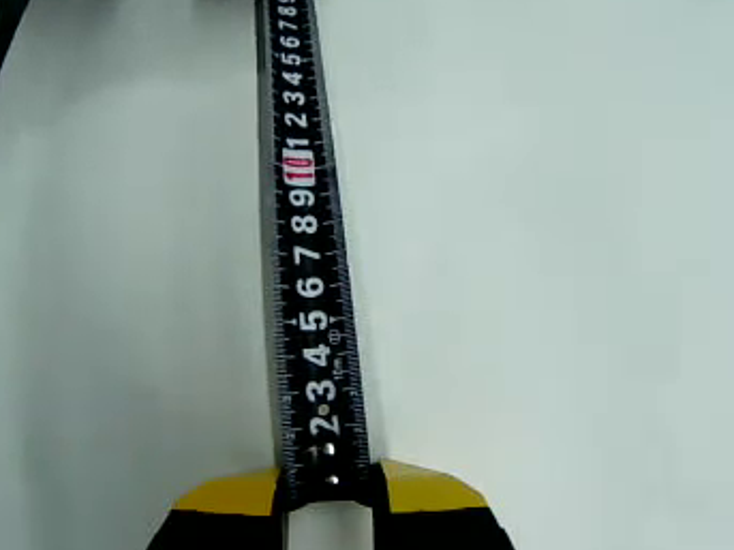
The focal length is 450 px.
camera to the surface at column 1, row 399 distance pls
Maybe 0.13 m.
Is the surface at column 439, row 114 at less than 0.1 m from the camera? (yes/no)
No.
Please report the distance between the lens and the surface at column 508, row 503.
Close to 0.13 m.
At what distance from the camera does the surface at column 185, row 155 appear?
About 0.15 m from the camera.
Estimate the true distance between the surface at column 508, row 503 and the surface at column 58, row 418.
They're about 0.15 m apart.
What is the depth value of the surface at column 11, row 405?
It's about 0.13 m away.
